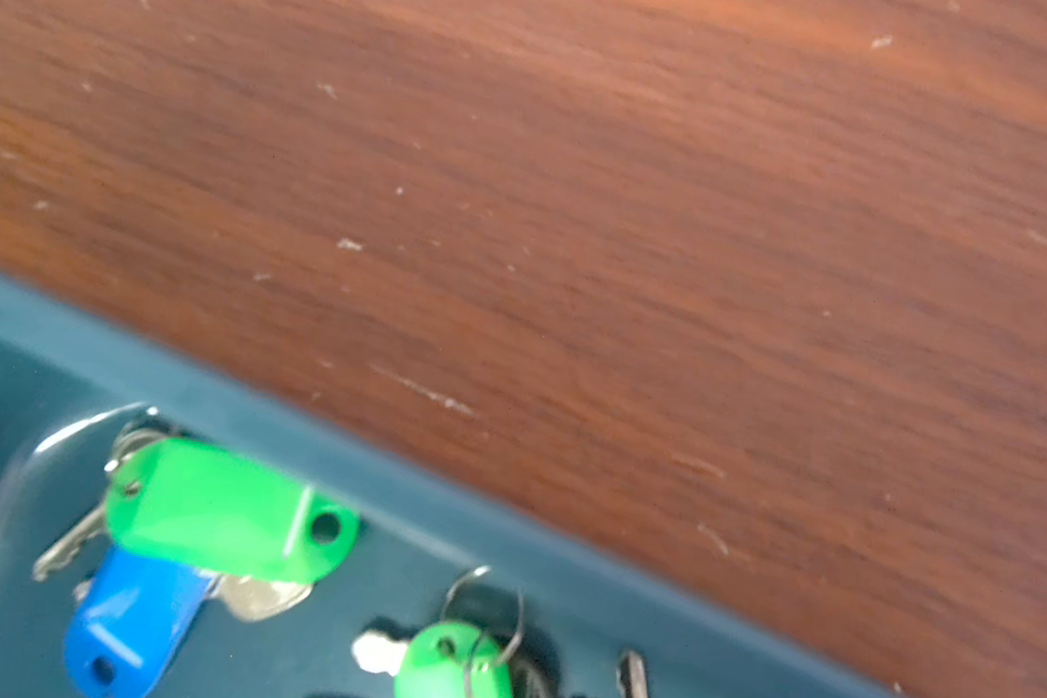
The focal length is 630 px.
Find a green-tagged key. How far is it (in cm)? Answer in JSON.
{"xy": [209, 510], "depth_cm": 12.5}
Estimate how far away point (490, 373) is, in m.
0.13
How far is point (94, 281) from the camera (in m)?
0.14
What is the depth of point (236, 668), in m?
0.13
